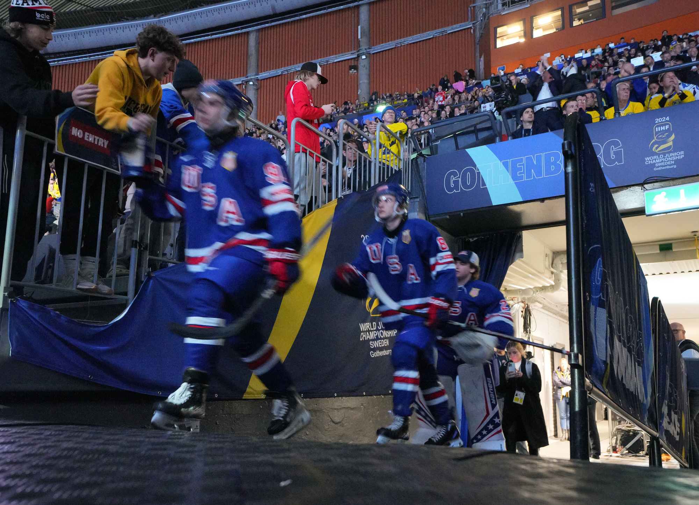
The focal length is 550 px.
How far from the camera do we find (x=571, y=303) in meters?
1.57

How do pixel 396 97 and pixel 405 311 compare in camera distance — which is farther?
pixel 396 97

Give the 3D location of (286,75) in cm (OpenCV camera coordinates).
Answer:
(-252, -714, 2209)

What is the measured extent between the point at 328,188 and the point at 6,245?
3.31 metres

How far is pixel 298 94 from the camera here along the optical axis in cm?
565

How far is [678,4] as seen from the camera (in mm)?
15516

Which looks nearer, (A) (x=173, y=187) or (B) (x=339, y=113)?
(A) (x=173, y=187)

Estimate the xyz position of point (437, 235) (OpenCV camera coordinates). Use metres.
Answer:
(0.54, -0.10, 3.42)

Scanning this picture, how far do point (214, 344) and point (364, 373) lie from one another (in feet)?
7.22

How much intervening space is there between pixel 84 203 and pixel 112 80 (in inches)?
27.3

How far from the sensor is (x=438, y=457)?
84 centimetres

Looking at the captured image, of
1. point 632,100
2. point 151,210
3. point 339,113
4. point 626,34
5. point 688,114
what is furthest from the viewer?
point 339,113

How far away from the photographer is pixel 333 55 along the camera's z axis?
21.9m

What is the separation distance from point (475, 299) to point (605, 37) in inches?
621

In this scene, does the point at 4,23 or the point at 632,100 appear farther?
the point at 632,100

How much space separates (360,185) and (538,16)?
1474cm

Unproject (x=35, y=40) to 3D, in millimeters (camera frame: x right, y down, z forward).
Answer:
(-1683, -1135, 2939)

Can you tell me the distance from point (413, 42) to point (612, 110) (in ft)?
48.9

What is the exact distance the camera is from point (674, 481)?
63 cm

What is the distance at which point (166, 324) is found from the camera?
10.2 ft

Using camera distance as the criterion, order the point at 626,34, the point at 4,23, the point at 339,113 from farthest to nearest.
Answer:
1. the point at 339,113
2. the point at 626,34
3. the point at 4,23

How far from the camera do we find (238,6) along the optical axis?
2197 centimetres

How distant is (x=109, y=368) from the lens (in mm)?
2861
